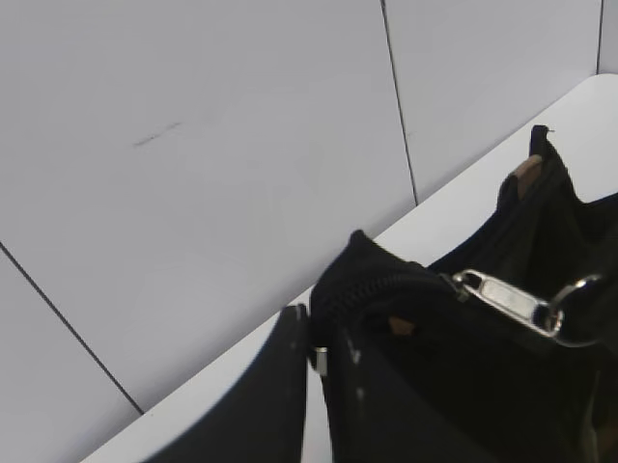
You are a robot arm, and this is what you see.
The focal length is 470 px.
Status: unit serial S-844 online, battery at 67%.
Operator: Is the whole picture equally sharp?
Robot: No, the dark shape at the bottom edge is blurry while the wall behind is clearer.
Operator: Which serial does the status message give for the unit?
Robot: S-844
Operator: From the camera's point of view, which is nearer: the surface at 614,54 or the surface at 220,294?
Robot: The surface at 220,294
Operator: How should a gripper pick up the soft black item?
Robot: Pinch a raised fold gently.
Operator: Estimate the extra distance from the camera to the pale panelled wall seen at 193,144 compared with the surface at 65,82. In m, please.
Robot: 0.071 metres
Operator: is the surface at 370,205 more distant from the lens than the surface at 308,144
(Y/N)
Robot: Y
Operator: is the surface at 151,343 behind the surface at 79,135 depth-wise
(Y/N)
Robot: Y
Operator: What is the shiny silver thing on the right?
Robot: It looks like a metal clasp or zip pull attached to black fabric.
